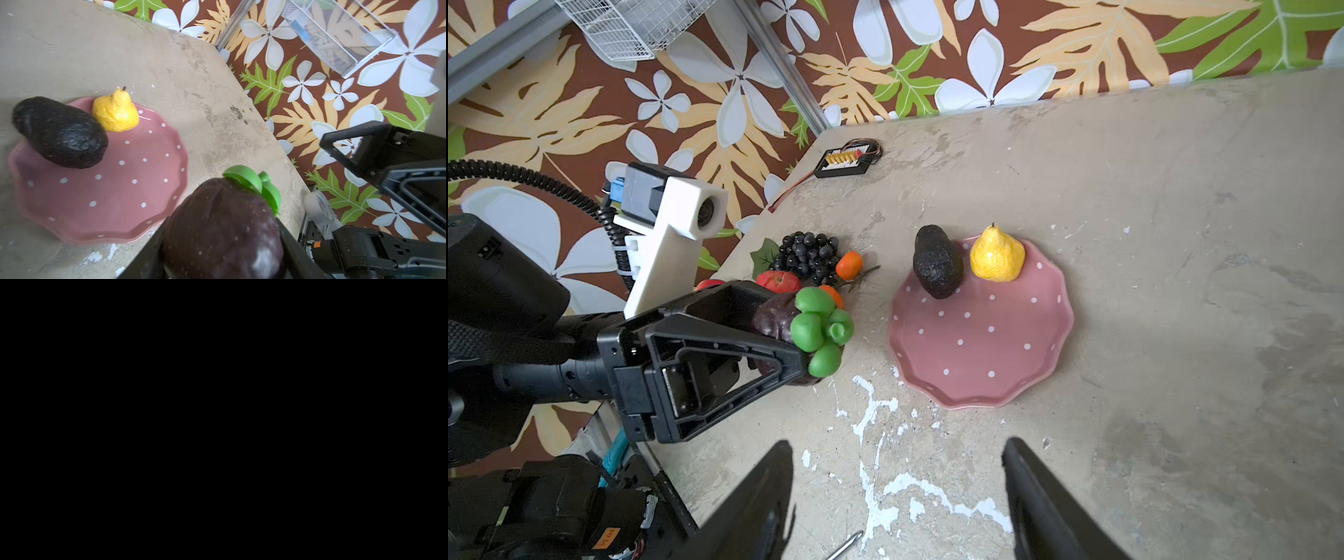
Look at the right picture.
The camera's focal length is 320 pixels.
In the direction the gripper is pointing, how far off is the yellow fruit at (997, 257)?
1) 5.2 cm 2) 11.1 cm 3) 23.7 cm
3
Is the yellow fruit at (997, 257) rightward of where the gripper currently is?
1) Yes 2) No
1
